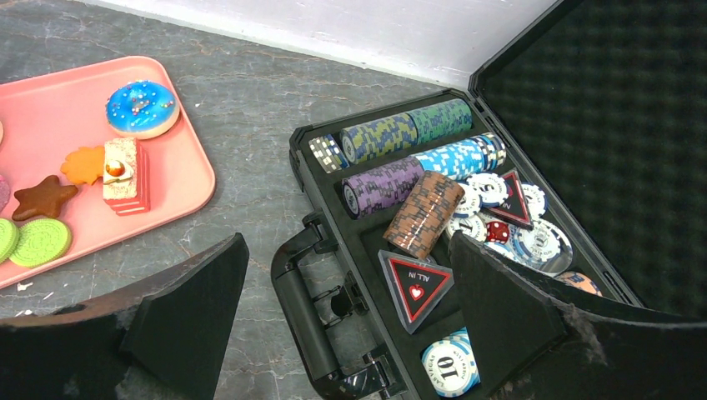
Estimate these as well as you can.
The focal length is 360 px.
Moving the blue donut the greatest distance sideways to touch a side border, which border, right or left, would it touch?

right

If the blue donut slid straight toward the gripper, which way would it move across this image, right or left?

right

